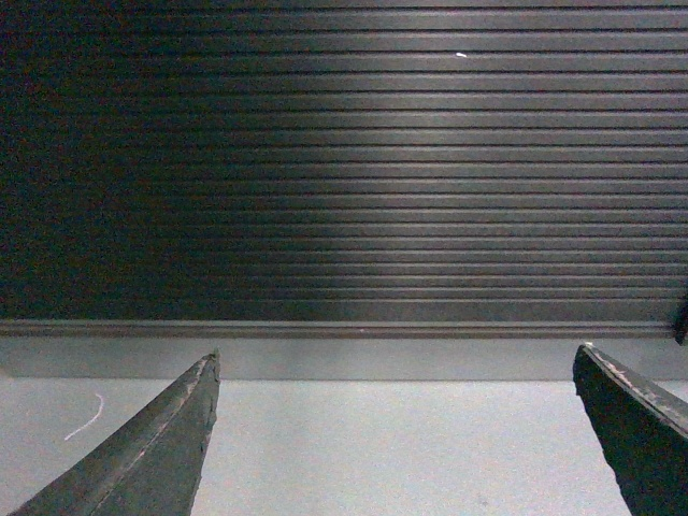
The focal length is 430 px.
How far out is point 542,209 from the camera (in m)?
0.630

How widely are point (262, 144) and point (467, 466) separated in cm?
59.6

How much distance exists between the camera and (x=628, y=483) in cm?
8.3

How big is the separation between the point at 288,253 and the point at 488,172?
0.317 m

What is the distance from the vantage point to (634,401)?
0.079 metres

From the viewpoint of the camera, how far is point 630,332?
2.398ft

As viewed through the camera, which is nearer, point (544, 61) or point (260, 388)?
point (544, 61)

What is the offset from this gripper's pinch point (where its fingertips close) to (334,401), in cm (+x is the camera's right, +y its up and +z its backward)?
(-4.3, -23.6, -71.9)

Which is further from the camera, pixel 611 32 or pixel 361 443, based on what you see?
pixel 361 443

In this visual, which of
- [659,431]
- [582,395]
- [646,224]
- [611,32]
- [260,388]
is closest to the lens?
[659,431]

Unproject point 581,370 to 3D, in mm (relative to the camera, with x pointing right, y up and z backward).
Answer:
(51, -23, -96)

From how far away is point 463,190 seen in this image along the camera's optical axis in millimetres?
617

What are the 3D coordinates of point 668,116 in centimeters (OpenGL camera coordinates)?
(41.4, 19.6, -56.4)

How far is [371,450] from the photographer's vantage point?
28.63 inches

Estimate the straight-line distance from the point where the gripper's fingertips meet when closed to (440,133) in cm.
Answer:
52.9

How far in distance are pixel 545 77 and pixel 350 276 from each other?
15.14 inches

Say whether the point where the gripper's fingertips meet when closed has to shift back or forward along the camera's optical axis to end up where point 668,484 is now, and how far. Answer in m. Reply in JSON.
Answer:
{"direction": "back", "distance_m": 0.028}

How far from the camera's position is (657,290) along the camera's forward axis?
69.2 centimetres

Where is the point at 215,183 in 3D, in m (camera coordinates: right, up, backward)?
(-0.196, 0.118, -0.615)

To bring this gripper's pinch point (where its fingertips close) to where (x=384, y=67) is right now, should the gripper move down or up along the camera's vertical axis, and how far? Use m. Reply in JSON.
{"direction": "up", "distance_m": 0.273}

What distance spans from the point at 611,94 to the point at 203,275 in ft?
2.080

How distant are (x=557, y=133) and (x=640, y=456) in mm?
584

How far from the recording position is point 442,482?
680 mm

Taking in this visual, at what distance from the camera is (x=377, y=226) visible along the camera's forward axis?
0.646 metres

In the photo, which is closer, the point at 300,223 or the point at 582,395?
the point at 582,395

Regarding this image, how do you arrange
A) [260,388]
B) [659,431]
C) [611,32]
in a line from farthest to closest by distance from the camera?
[260,388] > [611,32] > [659,431]
